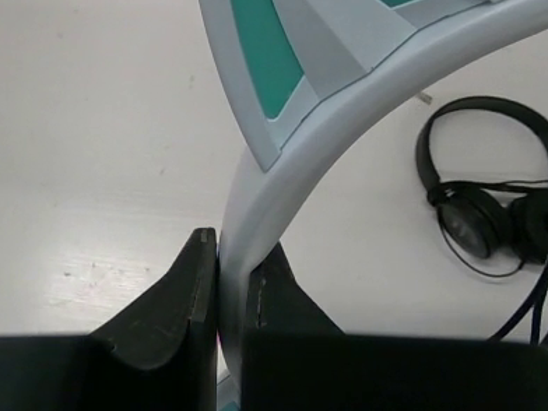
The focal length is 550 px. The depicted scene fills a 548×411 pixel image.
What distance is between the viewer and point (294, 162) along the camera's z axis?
0.326ft

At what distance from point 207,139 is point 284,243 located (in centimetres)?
13.1

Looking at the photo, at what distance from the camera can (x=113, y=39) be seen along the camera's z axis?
578mm

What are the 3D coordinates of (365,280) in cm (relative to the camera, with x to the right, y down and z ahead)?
(8.6, 7.0, 52.2)

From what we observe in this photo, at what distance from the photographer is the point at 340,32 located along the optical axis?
0.087 metres

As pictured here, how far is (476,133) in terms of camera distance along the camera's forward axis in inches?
22.14

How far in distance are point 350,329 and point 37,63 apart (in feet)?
1.373

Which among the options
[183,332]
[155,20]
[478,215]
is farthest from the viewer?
[155,20]

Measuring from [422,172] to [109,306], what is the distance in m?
0.320

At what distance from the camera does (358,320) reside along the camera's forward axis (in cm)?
51.2

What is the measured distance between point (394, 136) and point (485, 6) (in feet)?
1.602

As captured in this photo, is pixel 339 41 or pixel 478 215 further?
pixel 478 215

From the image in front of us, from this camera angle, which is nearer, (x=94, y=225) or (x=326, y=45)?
(x=326, y=45)

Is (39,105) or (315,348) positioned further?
(39,105)

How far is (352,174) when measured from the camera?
54.8 cm

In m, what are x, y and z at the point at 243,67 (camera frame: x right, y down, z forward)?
(-0.005, -0.023, 0.092)

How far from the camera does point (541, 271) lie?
0.529m

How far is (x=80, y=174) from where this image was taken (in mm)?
538

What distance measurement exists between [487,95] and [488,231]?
15.5 centimetres

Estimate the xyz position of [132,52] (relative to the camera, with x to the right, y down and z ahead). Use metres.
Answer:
(-0.151, -0.163, 0.574)

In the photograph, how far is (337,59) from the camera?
3.52 inches

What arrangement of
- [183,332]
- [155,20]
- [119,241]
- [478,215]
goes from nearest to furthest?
[183,332] < [478,215] < [119,241] < [155,20]

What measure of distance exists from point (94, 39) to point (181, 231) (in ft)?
0.763
